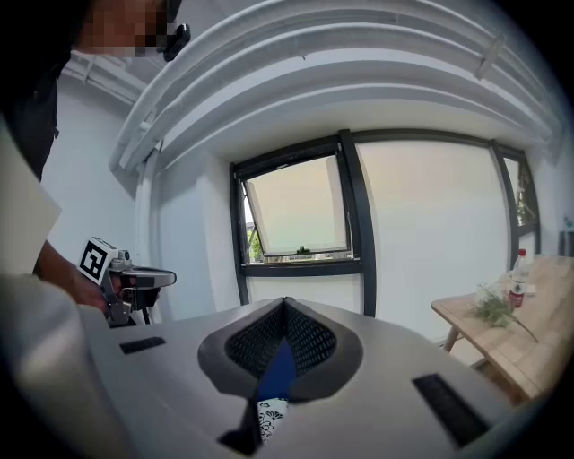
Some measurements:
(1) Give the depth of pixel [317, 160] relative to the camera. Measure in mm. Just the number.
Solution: 877
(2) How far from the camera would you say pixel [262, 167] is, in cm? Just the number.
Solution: 89.0
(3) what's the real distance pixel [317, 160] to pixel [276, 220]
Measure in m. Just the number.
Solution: 0.538
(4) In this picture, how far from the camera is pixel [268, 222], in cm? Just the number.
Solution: 105.4
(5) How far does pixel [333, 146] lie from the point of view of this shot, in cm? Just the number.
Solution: 71.8
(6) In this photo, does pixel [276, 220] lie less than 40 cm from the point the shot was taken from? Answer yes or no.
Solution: No
